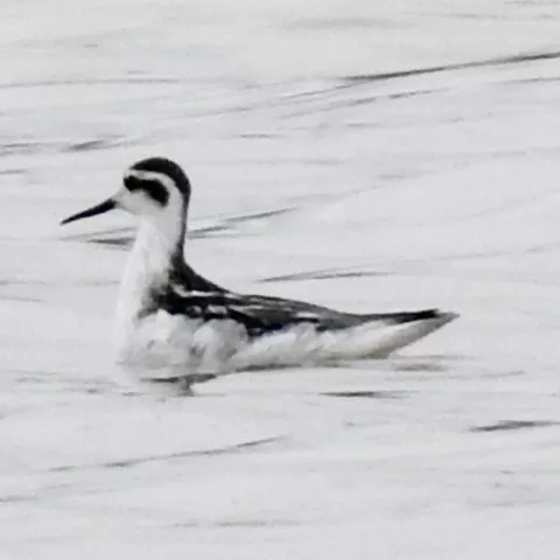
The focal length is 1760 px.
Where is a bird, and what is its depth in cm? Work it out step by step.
Pixel: (215, 314)
Edges: (61, 223), (386, 356)
Size in the image = √((386 - 61)² + (356 - 223)²) = 351 px
Real size ≈ 13.5 cm
Depth = focal length × real size / size in the image = 1760 × 13.5 / 351 = 67.7 cm
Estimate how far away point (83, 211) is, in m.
0.689
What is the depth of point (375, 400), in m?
0.669
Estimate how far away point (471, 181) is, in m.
0.680
